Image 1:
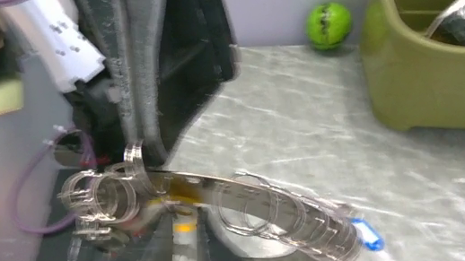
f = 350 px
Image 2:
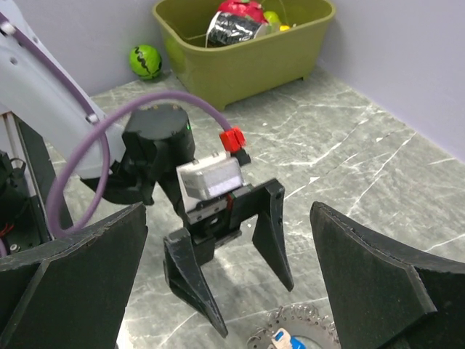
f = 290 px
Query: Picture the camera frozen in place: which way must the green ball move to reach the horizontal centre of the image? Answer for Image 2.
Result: right
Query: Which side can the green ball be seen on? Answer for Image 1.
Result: right
